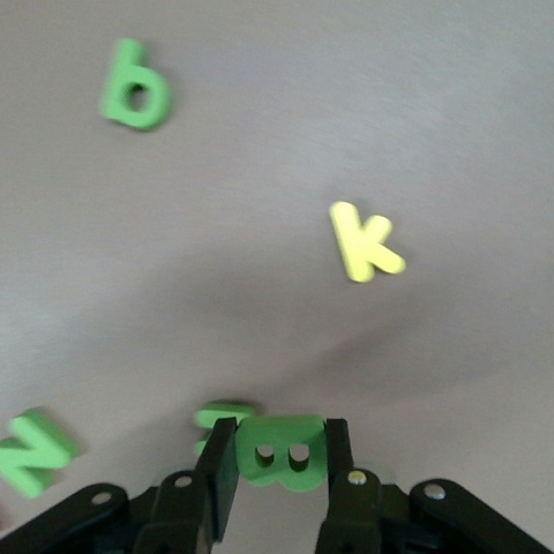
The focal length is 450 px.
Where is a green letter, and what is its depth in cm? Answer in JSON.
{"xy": [282, 453], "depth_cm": 14.9}
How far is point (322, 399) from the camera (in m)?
0.194
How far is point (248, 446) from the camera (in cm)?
14.8
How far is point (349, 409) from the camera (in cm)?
19.4
